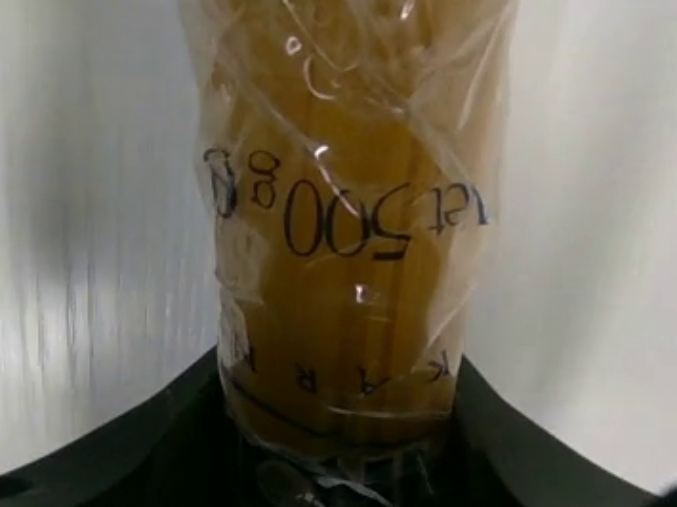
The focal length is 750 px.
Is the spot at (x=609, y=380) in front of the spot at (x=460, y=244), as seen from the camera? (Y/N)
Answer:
N.
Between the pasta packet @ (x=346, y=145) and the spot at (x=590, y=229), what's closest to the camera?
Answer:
pasta packet @ (x=346, y=145)
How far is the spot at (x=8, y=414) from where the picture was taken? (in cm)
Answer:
16.3
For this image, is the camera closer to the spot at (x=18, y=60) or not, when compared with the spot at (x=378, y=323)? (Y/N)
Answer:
N.
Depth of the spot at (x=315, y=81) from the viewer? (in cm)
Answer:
7.6
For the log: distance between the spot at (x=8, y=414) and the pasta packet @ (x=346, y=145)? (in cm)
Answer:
12.0
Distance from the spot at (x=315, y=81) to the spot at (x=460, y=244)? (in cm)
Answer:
2.5
